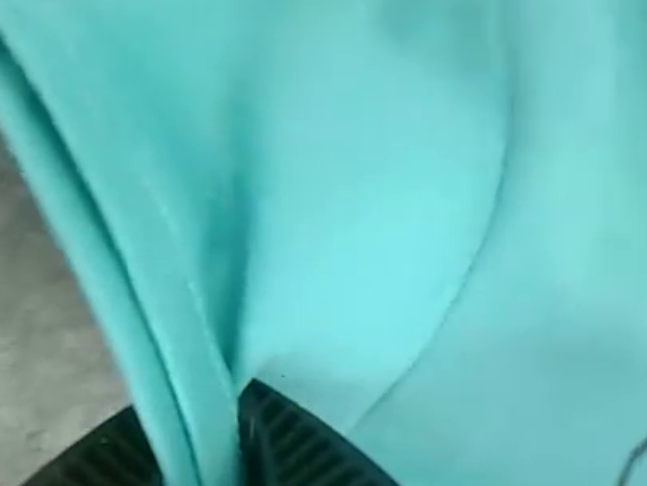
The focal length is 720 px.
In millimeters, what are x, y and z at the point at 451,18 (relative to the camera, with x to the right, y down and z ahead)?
(24, -42, 139)

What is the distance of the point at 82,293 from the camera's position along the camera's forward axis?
0.622 ft

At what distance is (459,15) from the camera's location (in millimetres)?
139

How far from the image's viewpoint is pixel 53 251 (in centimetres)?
18.3

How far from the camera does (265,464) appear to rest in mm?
107

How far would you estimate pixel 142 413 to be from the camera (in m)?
0.110

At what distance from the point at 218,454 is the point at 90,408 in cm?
10.3

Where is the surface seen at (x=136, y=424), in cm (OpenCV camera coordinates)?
(-3.0, 2.9, 11.2)

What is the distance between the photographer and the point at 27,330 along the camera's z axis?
0.196m

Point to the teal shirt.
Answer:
(385,211)

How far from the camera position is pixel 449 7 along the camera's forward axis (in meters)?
0.138

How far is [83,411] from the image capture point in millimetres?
210
